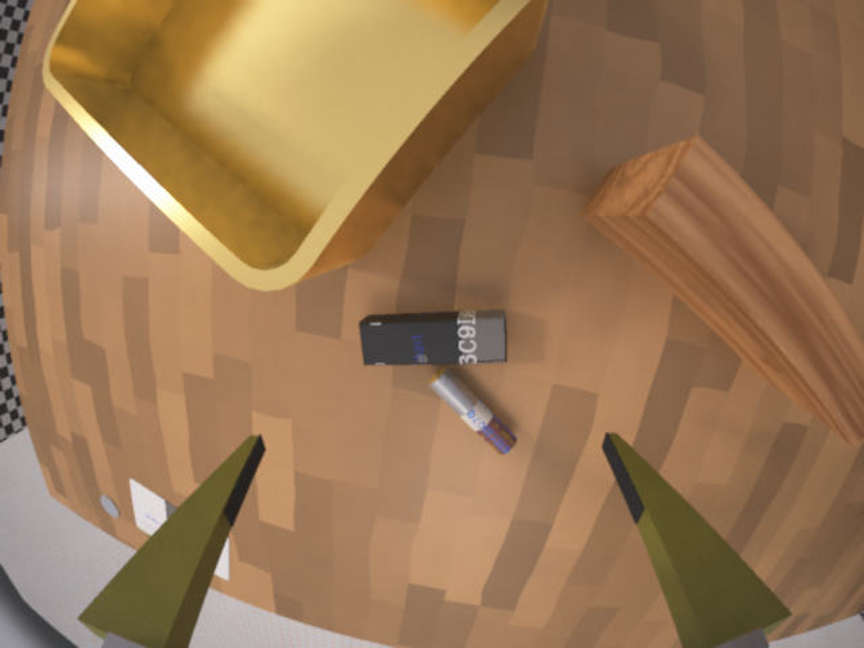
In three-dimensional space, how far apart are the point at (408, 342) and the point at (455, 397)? 3.0cm.
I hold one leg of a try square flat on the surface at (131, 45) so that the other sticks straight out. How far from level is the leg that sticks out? 0 degrees.
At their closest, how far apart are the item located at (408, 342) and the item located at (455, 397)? 0.5cm.
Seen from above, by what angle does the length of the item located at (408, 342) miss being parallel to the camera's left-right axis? 4 degrees.
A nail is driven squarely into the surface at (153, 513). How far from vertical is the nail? 0 degrees.
